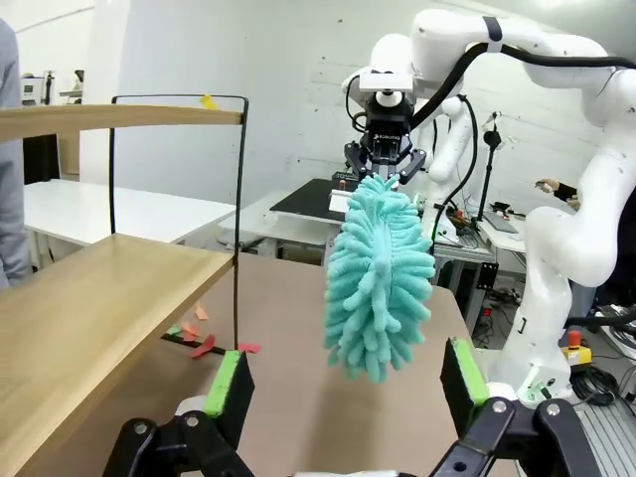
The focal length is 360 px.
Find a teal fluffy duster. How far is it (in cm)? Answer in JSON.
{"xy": [381, 268], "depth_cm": 18.9}
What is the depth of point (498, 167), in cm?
316.9
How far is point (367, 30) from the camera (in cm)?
294.8
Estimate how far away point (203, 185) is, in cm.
272.4
